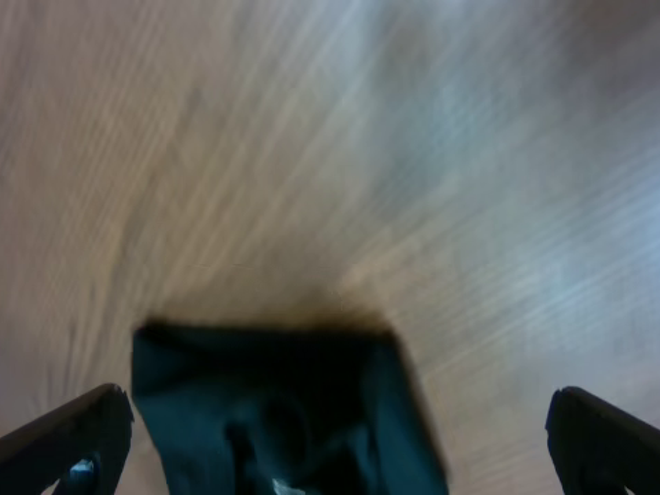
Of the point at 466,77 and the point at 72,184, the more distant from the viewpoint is the point at 72,184.
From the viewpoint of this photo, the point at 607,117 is 16.8 centimeters away.
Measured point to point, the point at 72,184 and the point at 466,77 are 24.4 centimeters apart.
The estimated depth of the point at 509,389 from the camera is 26.1 centimeters.
